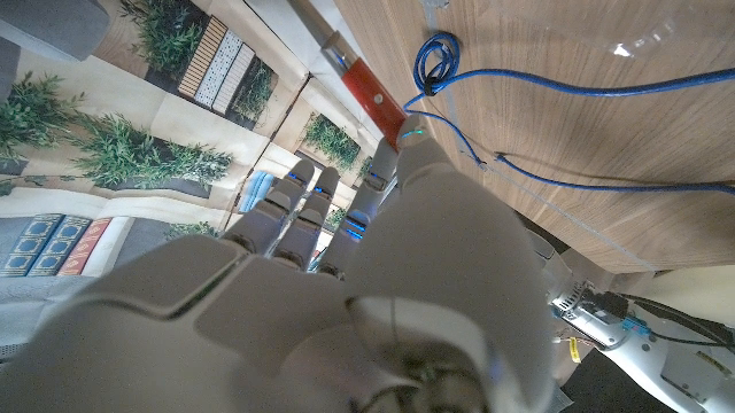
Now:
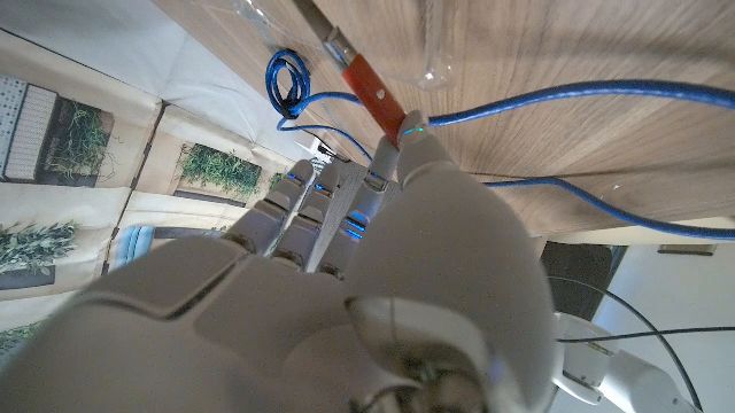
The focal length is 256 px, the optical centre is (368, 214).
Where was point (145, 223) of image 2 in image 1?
[269, 171]
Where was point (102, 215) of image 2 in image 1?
[249, 155]
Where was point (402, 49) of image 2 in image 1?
[588, 29]
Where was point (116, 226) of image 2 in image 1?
[252, 167]
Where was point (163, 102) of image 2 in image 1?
[309, 74]
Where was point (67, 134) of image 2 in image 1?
[250, 85]
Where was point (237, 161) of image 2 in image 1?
[344, 137]
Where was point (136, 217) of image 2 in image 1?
[266, 164]
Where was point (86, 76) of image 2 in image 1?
[273, 42]
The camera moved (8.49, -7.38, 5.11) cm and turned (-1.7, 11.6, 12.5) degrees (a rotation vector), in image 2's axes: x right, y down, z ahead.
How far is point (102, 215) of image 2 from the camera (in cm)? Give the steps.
In image 1: (249, 155)
Lens distortion: small
Without the rotation = (249, 155) rotated by (1.7, -11.6, -12.5) degrees = (165, 176)
Disparity in x = 165 − 102 = 63 px
Pixels from centre = 165 − 368 = -203 px
Depth = (focal length × move right − pixels from centre × move ahead) / disparity = (256 × 8.49 − (-203) × 5.11) / 63 = (2173.44 − (-1037.33)) / 63 = 3210.77 / 63 = 51.0 cm
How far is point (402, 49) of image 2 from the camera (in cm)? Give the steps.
In image 1: (588, 29)
Lens distortion: small, but non-square pixels can throw off triangulation
Estimated depth ≈ 21.1 cm
